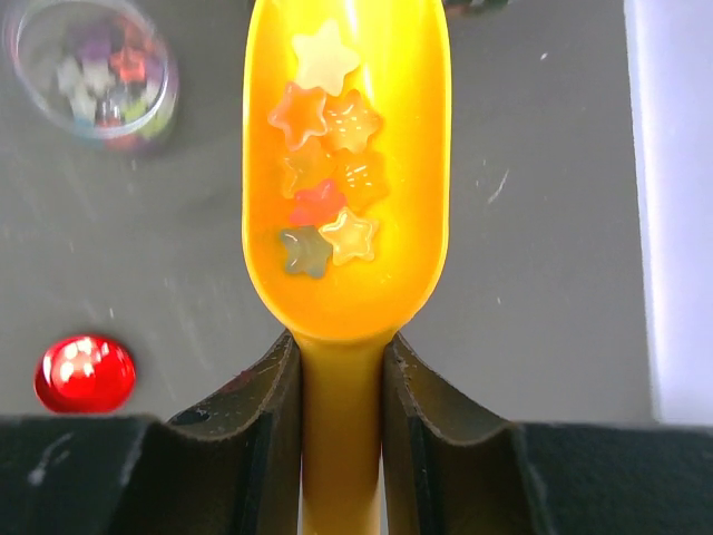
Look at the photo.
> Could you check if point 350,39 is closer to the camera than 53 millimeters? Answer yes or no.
No.
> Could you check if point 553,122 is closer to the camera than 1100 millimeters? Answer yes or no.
Yes.
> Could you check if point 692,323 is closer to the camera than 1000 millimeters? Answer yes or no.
Yes.
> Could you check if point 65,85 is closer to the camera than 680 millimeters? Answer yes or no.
Yes.
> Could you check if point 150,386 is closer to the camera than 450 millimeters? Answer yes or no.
Yes.
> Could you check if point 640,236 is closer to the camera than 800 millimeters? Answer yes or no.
Yes.
